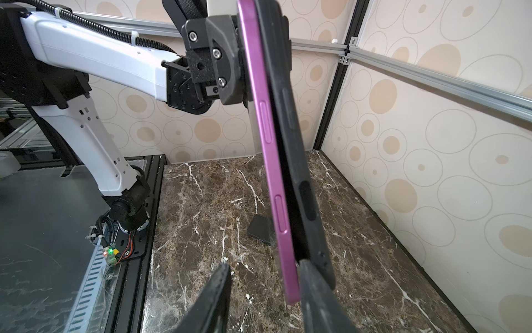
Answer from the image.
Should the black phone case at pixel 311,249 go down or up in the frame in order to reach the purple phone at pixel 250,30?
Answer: up
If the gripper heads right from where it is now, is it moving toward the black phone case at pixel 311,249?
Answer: Yes.
